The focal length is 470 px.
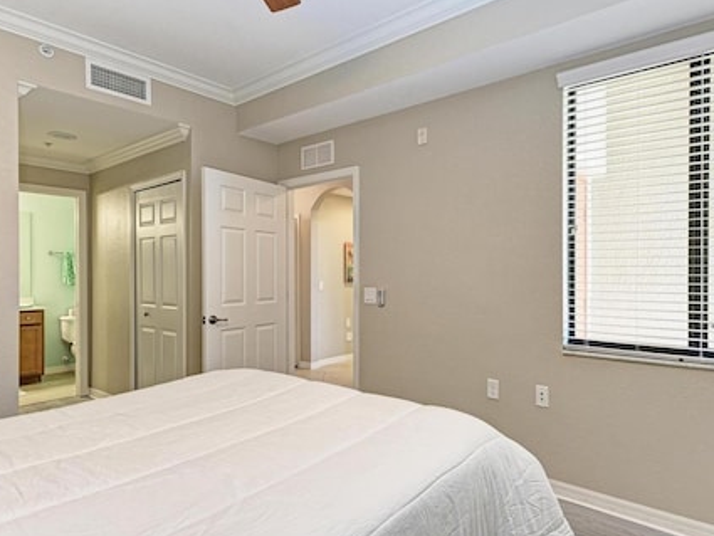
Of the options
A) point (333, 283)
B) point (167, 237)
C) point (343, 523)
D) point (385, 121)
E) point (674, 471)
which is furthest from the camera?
point (333, 283)

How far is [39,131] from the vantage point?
406 centimetres

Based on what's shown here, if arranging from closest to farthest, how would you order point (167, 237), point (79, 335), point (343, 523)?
point (343, 523) < point (167, 237) < point (79, 335)

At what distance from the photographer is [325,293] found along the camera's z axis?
633 cm

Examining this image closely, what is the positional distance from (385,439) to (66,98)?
3.17 meters

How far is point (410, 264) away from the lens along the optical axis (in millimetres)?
3284

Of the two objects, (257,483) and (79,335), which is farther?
(79,335)

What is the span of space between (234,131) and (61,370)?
13.9 feet

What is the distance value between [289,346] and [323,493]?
320 cm

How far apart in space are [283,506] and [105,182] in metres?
4.86

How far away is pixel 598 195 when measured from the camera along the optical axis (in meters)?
2.44

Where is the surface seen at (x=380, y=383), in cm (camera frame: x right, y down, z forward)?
(19, 86, 346)

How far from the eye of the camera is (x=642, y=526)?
7.06ft

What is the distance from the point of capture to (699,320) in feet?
6.83

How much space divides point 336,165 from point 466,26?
5.19 ft

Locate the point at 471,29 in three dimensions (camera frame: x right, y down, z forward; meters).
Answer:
(0.62, -1.28, 2.47)

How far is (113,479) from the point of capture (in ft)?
3.95

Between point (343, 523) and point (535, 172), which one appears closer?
point (343, 523)

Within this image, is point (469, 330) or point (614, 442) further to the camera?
point (469, 330)

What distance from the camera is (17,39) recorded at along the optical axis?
9.86ft

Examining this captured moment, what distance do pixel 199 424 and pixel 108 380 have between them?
150 inches

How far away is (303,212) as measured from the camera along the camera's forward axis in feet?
19.8

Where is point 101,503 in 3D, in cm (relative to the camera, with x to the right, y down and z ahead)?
(-55, 51, 108)
